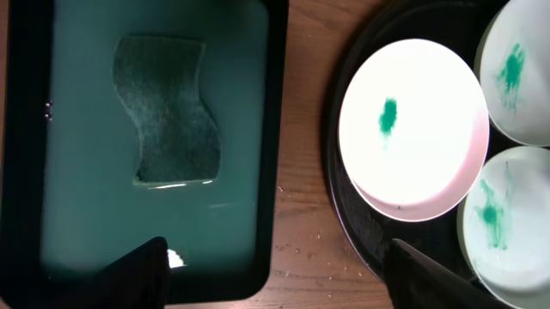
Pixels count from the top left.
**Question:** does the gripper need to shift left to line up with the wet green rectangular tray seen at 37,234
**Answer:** yep

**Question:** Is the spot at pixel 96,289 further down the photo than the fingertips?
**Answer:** yep

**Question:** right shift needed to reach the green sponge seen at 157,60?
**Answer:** nope

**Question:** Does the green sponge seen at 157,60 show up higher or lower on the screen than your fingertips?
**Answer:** higher

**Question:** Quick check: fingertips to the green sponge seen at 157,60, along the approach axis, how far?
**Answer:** 170mm

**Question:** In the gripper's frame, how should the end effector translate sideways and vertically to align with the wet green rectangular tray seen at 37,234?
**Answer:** left: 187mm and down: 79mm

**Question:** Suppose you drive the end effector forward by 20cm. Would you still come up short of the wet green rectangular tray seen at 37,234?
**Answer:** nope

